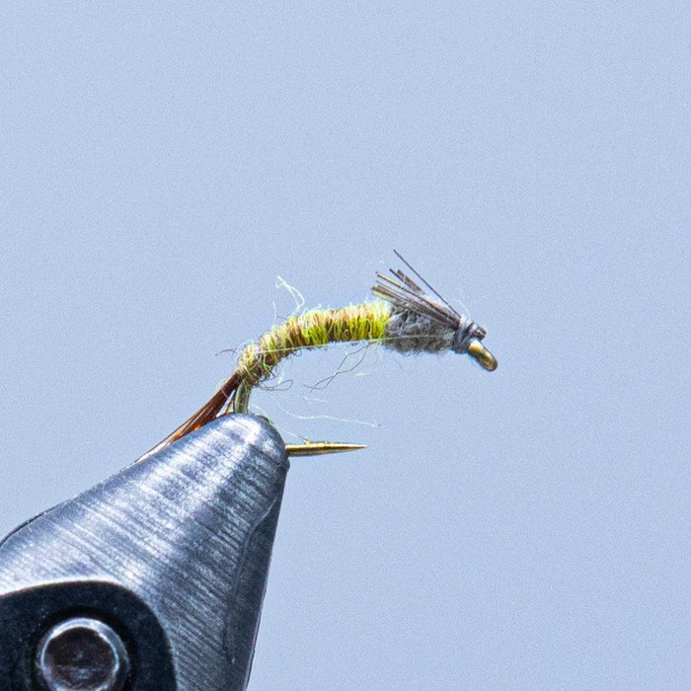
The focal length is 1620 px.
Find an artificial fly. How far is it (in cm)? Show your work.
Position in the image: (326, 327)
Edge pixels: (142, 457), (450, 306)
Apparent size = sqrt((450 - 142)^2 + (457 - 306)^2) = 343 px
True size ≈ 1.1 cm
Distance = focal length * true size / apparent size = 1620 * 1.1 / 343 = 5.2 cm
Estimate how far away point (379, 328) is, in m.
0.052
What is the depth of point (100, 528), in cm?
4.1
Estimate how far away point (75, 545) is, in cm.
4.1
